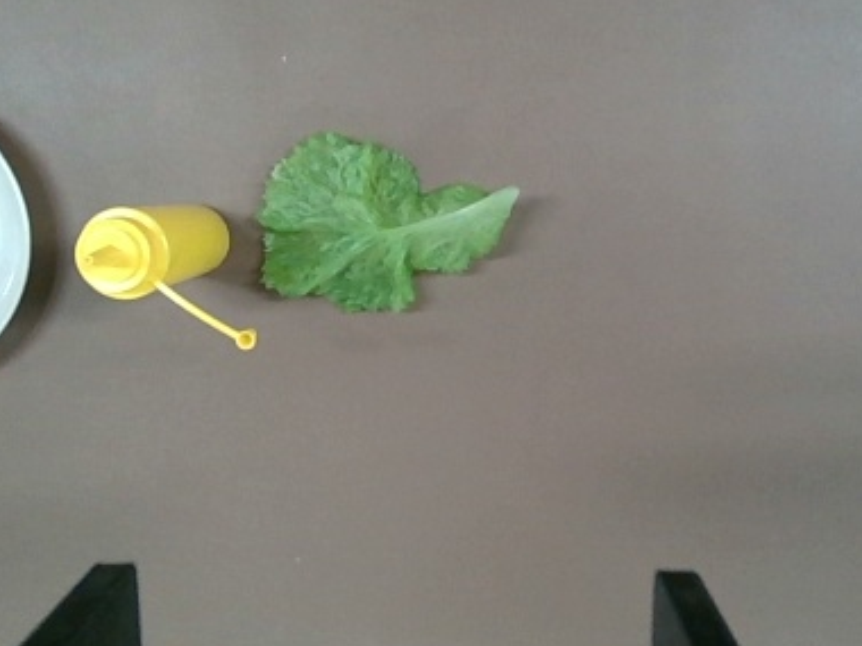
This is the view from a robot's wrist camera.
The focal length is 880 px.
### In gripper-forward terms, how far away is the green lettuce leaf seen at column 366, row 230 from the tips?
411 mm along the approach axis.

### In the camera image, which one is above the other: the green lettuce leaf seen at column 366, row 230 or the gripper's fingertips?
In the camera image, the green lettuce leaf seen at column 366, row 230 is above the gripper's fingertips.

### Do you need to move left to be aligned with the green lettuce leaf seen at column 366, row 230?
Yes

